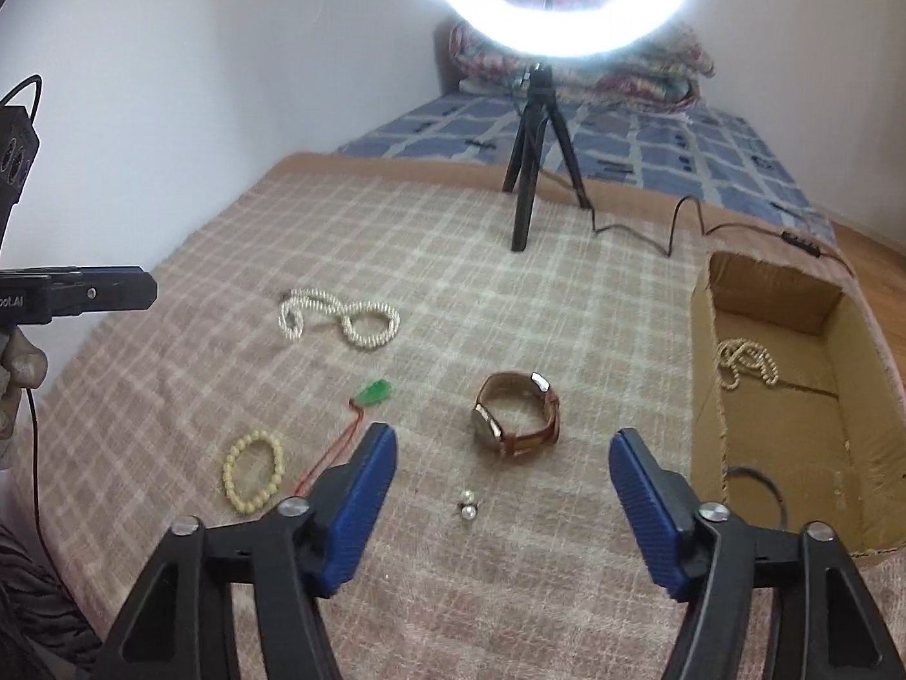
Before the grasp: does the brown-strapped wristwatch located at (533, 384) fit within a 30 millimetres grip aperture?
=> No
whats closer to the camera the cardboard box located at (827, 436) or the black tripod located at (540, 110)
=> The cardboard box
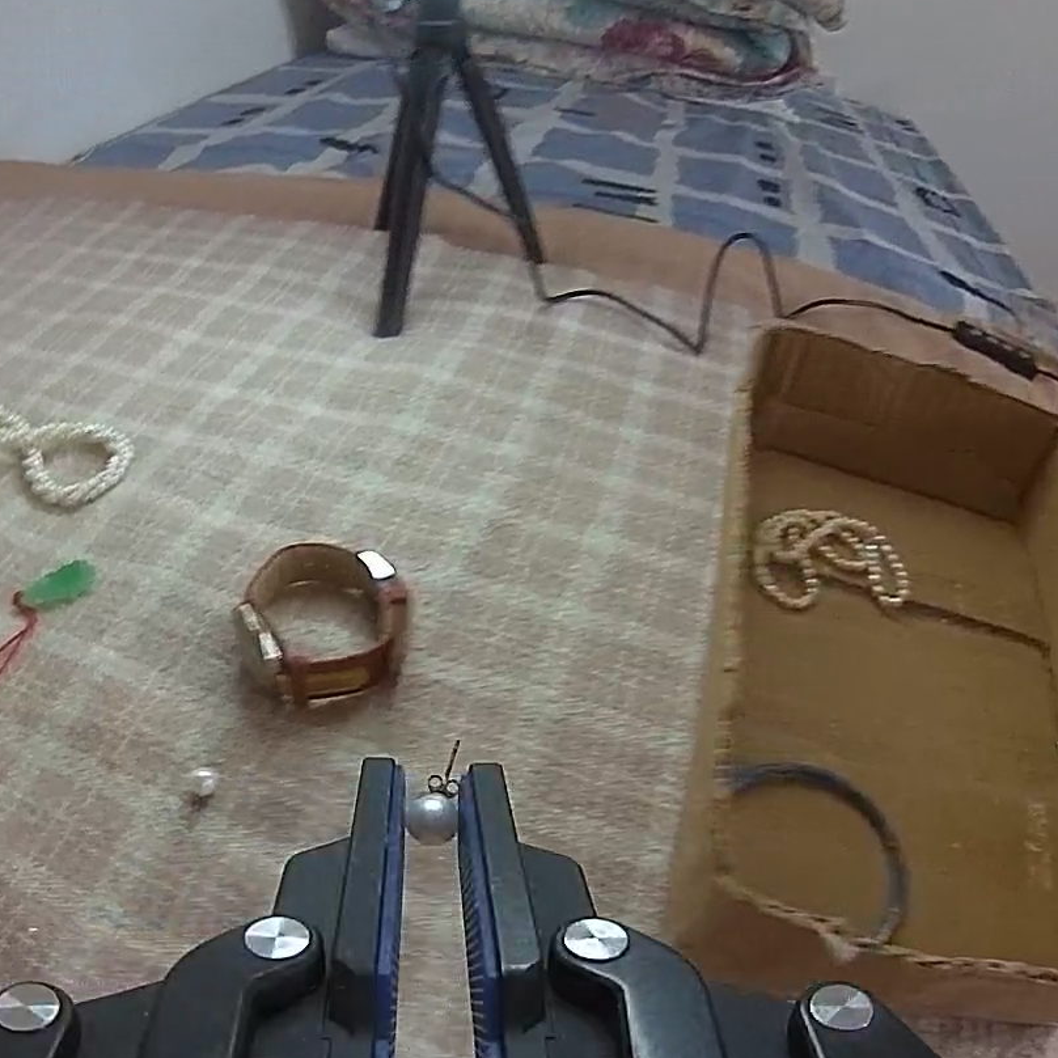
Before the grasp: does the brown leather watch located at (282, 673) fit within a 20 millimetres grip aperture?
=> No
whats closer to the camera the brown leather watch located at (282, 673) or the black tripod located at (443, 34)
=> The brown leather watch
